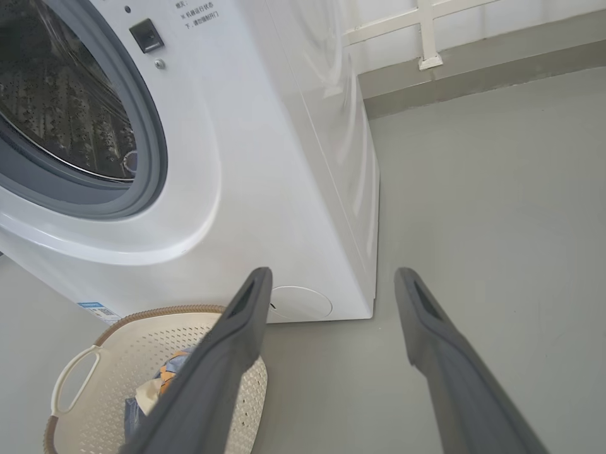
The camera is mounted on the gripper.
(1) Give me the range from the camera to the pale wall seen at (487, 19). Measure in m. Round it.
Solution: About 0.84 metres
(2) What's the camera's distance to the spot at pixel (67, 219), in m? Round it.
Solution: About 0.47 metres
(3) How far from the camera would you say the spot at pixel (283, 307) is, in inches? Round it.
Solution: About 20 inches
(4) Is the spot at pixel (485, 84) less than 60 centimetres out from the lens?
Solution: Nope
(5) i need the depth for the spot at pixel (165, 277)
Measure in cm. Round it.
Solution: About 49 centimetres
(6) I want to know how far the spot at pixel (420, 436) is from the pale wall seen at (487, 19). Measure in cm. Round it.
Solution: About 106 centimetres
